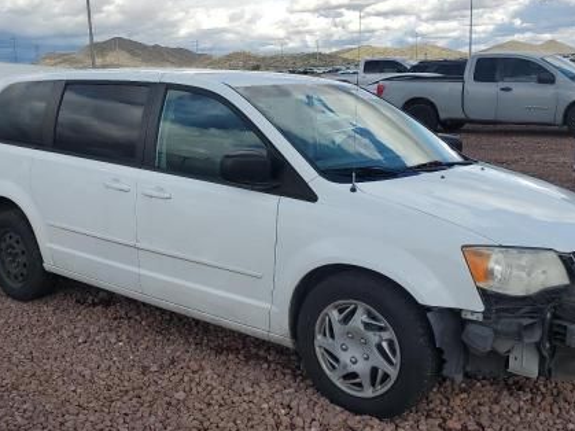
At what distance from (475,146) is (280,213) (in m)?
11.8

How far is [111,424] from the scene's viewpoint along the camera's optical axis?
368 cm

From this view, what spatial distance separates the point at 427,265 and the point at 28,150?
3.20 metres

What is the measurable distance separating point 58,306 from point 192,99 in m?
2.08

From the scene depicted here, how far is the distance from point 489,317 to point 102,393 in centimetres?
212

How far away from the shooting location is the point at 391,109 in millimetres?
5136

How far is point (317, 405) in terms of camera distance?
12.6 feet

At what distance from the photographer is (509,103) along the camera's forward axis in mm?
15848

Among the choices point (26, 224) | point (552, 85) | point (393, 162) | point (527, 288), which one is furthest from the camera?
point (552, 85)

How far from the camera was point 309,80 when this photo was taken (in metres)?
4.97

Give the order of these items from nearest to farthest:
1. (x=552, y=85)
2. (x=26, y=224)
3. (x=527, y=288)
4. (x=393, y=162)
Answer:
1. (x=527, y=288)
2. (x=393, y=162)
3. (x=26, y=224)
4. (x=552, y=85)

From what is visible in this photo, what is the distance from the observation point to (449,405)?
3.88 metres

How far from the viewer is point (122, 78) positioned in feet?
15.9

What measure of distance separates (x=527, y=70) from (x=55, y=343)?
13475 millimetres

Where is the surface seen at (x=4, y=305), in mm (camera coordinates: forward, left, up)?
(5501, 2158, -686)

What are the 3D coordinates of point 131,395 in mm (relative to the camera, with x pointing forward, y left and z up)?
(4021, 866, -998)

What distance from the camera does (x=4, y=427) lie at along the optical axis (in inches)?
143

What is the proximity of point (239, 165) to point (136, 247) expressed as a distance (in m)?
1.13

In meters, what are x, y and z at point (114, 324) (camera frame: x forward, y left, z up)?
(5.07, 1.21, -0.76)

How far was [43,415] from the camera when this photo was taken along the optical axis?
377cm

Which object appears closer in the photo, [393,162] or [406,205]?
[406,205]

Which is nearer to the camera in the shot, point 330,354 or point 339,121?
point 330,354

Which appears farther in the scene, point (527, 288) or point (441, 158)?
point (441, 158)
